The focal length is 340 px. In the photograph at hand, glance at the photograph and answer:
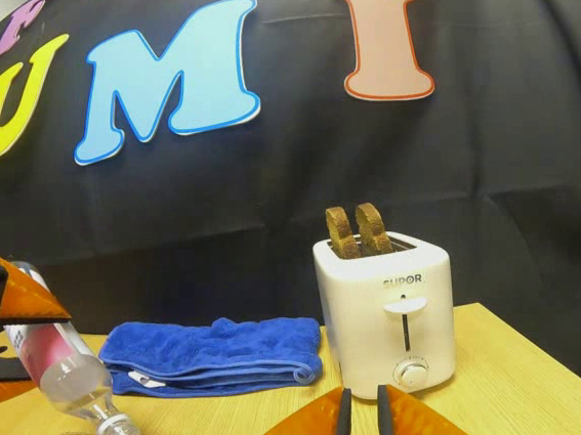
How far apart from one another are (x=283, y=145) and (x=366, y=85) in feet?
0.577

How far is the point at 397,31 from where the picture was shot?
0.477 meters

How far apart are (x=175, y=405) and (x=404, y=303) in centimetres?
29.4

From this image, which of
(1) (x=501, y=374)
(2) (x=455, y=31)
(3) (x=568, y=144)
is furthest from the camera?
(2) (x=455, y=31)

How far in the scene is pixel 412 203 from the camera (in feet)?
1.625

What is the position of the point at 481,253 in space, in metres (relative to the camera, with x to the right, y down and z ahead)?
(0.321, 0.065, 0.483)

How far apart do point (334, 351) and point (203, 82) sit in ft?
1.593

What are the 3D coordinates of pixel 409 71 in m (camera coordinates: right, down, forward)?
(0.186, -0.290, 0.481)

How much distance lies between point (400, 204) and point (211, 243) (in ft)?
1.005

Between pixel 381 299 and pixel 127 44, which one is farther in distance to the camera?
pixel 127 44

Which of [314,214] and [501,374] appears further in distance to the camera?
[314,214]

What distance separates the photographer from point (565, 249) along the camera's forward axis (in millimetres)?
388

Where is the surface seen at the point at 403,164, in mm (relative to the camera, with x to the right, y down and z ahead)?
(175, -99, 492)

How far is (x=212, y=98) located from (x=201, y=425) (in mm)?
500

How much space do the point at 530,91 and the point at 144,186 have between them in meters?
0.668

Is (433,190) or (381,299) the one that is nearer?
(381,299)

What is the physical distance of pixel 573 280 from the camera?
0.376 metres

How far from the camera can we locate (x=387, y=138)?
49.0 centimetres

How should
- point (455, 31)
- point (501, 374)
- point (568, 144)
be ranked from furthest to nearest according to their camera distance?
point (455, 31), point (568, 144), point (501, 374)

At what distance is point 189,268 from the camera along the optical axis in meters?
0.512

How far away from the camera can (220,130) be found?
49.0 cm

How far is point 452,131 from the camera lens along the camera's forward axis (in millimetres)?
485

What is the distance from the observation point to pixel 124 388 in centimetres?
33.3
